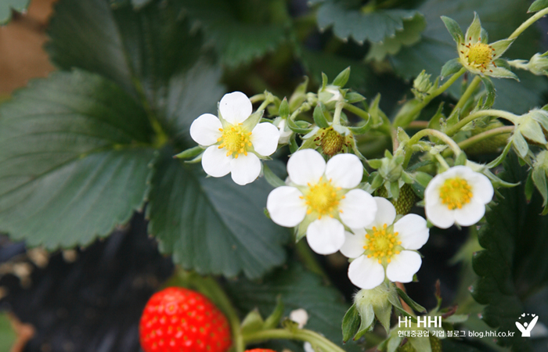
Q1. The white strawberry flower at (322, 199): how wide, in cm? Return JSON.
A1. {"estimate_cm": 2.6}

Q2. how far is the hairy stem at (480, 115) from the green stem at (427, 101) in real life
I need it in cm. Return JSON.
A2. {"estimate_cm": 2.7}

